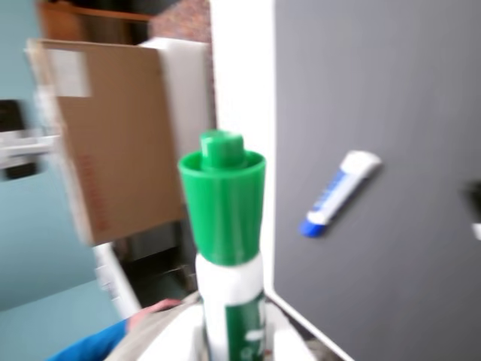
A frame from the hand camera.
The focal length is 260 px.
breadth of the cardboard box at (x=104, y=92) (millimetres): 230
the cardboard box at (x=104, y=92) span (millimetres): 421
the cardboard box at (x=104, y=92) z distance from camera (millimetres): 544
